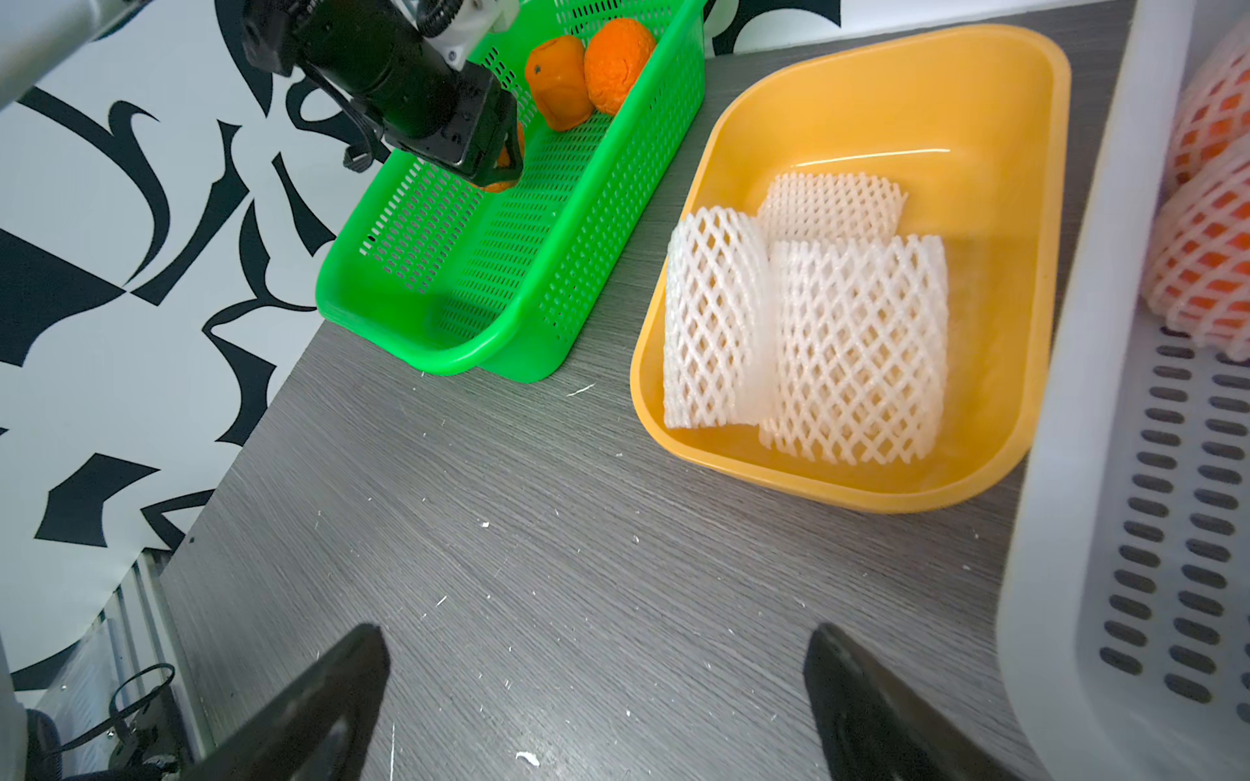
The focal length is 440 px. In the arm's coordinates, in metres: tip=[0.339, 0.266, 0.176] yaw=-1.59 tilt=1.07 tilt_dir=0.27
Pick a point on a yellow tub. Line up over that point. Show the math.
Yellow tub: pixel (980, 101)
Going straight down, the gripper lands at: (751, 661)
Gap right in the picture ≈ 0.170 m
Gap up in the picture ≈ 0.248 m
Picture right, in the arm's axes = (cos(yaw), sin(yaw)) = (cos(-1.59), sin(-1.59)) = (-0.019, -1.000)
Picture up, in the arm's axes = (-sin(yaw), cos(yaw)) = (1.000, -0.019)
Move = gap right × picture right + gap up × picture up = 0.170 × (-0.019, -1.000) + 0.248 × (1.000, -0.019) = (0.245, -0.175) m
Goal = tip + move = (0.339, 0.266) + (0.245, -0.175) = (0.584, 0.091) m
Length of the move = √(0.245² + (-0.175)²) = 0.301 m
Lined up before the move (within 0.02 m)? 0.301 ≥ 0.02, so no
